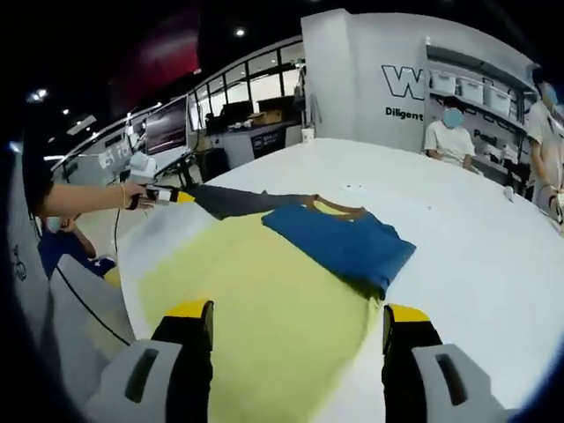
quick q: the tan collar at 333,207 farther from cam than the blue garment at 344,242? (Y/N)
Y
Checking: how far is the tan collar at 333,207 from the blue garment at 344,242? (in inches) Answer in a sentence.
The direct distance between the tan collar at 333,207 and the blue garment at 344,242 works out to 5.2 inches.
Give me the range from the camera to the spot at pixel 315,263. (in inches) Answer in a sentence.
Along the camera's viewing axis, the spot at pixel 315,263 is 11.2 inches out.
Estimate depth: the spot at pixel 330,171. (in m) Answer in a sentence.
The depth of the spot at pixel 330,171 is 0.697 meters.
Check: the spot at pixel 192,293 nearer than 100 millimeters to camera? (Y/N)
N
